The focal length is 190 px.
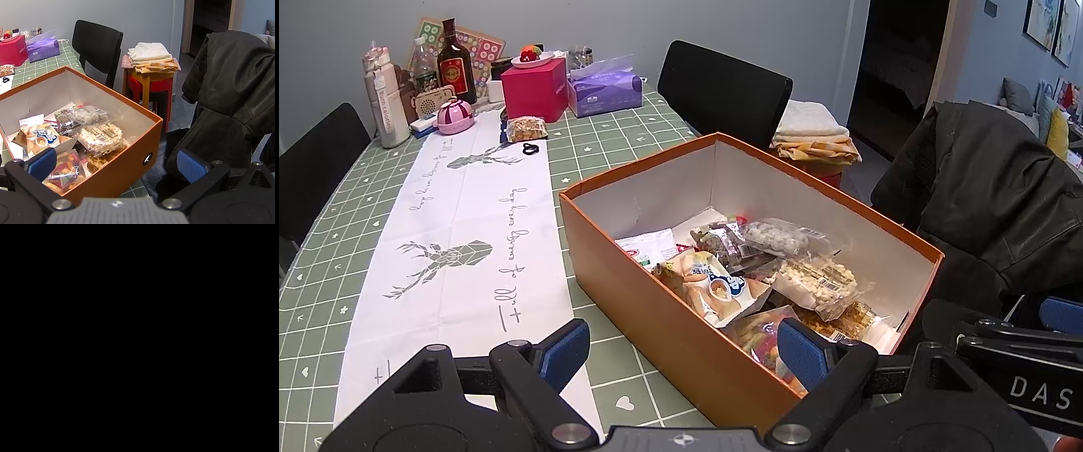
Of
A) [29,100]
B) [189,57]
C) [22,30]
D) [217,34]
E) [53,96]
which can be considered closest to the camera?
[29,100]

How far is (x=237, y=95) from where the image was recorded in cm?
48.9

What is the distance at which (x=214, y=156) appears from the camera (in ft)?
1.89

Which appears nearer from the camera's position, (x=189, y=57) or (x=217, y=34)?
(x=217, y=34)

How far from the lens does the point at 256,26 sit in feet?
6.11

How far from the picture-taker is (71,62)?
0.70 meters

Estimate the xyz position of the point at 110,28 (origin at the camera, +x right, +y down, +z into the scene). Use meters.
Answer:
(-0.104, -0.332, 0.699)

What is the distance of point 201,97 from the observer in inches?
22.59

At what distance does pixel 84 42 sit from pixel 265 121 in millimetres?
812

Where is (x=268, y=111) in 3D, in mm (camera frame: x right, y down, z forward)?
(367, 2, 432)

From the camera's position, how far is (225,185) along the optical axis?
0.08 m

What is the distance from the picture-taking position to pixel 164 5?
3.829 ft

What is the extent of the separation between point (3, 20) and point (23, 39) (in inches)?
11.03

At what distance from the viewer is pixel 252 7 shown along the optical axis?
1659mm

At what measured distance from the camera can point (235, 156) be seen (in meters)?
0.53

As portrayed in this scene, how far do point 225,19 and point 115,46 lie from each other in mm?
2833

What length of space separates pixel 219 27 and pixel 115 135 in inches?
126.61

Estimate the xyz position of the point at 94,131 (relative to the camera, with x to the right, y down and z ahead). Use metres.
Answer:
(-0.080, 0.037, 0.341)

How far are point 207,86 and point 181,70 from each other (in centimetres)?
180.5

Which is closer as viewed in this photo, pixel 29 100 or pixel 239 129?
pixel 29 100

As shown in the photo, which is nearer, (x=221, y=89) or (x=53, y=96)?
(x=53, y=96)

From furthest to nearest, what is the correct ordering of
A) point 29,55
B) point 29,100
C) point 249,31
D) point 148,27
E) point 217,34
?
point 249,31 > point 148,27 > point 29,55 > point 217,34 > point 29,100

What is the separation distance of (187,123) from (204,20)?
231.9cm
